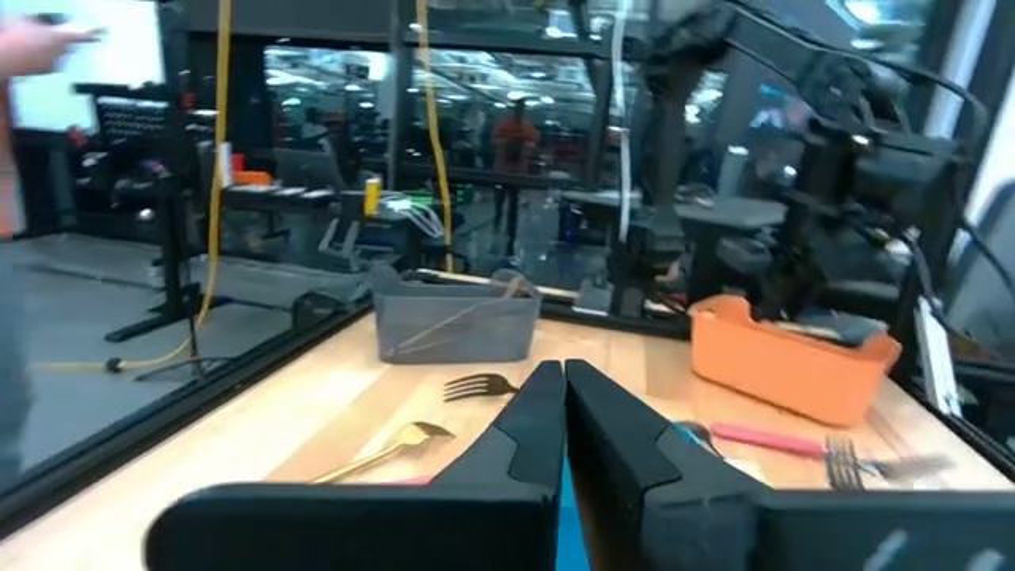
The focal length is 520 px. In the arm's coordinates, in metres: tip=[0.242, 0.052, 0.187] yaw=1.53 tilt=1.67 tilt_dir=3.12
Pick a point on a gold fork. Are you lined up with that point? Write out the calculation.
Gold fork: pixel (395, 443)
Spot straight below the gripper: below the image
Offset right in the image: about -0.085 m
Offset up in the image: about 0.273 m
Image right, in the arm's axes = (cos(yaw), sin(yaw)) = (cos(1.53), sin(1.53)) = (0.041, 0.999)
Image up, in the arm's axes = (-sin(yaw), cos(yaw)) = (-0.999, 0.041)
Move = offset right * image right + offset up * image up = -0.085 * (0.041, 0.999) + 0.273 * (-0.999, 0.041) = (-0.276, -0.074) m
Goal = tip + move = (0.242, 0.052) + (-0.276, -0.074) = (-0.034, -0.022) m
Length of the move = sqrt((-0.276)^2 + (-0.074)^2) = 0.286 m
Lined up (within 0.02 m)? 0.286 >= 0.02, so no
